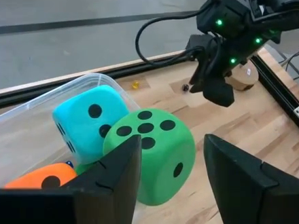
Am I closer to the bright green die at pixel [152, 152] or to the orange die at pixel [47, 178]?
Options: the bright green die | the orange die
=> the bright green die
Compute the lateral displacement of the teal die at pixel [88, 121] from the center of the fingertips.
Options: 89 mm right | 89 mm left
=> 89 mm left
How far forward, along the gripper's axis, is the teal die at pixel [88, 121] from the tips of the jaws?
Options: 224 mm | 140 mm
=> 140 mm
